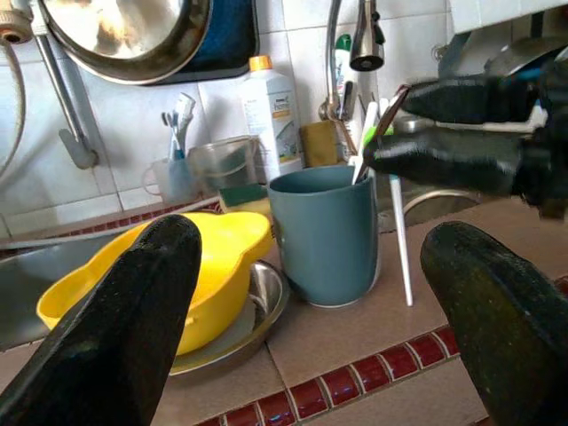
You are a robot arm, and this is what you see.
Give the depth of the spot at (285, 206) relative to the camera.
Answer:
around 25.6cm
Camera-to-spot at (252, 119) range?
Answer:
around 65.3cm
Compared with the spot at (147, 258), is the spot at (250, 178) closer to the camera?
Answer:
no
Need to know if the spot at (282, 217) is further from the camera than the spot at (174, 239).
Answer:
yes
